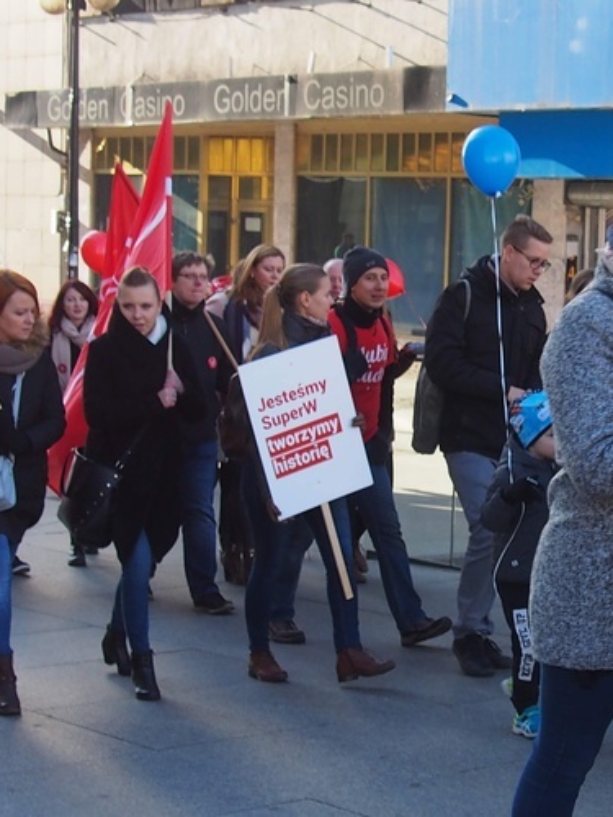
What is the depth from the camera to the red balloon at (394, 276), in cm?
1287.5
